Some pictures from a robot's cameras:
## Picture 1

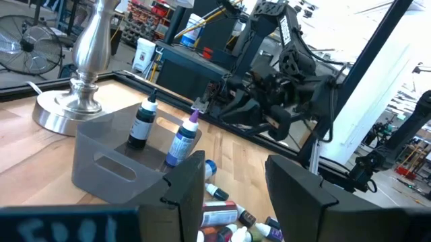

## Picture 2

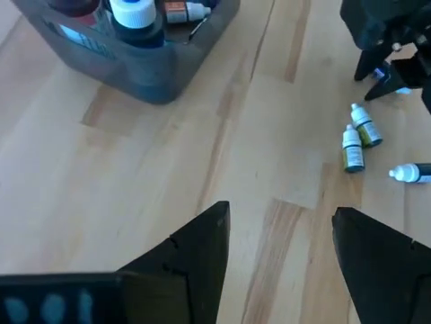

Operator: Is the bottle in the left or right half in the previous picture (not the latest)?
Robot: Left.
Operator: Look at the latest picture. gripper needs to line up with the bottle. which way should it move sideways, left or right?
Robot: Right.
